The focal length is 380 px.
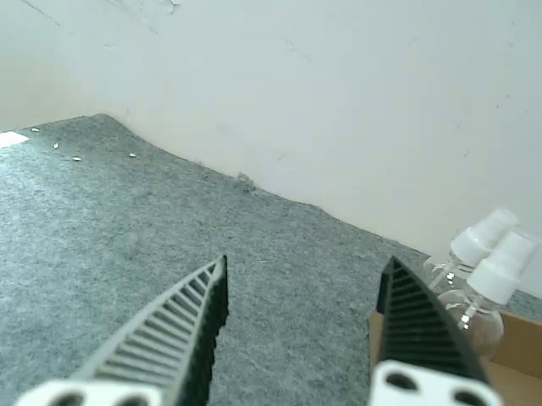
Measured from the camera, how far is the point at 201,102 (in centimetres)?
49.7

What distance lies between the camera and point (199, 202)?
444 millimetres

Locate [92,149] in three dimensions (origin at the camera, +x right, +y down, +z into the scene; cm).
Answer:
(-22.5, -6.9, 48.7)

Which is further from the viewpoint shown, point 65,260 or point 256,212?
point 256,212

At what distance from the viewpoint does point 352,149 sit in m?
0.453

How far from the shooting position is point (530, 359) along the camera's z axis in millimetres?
317

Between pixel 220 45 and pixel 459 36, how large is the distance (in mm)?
260

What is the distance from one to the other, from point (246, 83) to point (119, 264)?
10.32 inches

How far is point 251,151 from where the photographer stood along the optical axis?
49.9cm

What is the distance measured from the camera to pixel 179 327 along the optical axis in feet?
0.298

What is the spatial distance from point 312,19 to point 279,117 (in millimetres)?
113

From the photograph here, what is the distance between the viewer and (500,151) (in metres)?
0.400

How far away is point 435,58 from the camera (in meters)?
0.388

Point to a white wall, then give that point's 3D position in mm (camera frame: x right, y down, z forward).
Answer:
(339, 101), at (79, -117, 437)

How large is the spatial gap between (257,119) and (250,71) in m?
0.058

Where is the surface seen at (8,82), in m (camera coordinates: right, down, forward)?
(-0.409, -0.190, 0.596)

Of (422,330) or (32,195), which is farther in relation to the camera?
(32,195)

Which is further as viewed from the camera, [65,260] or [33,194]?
[33,194]
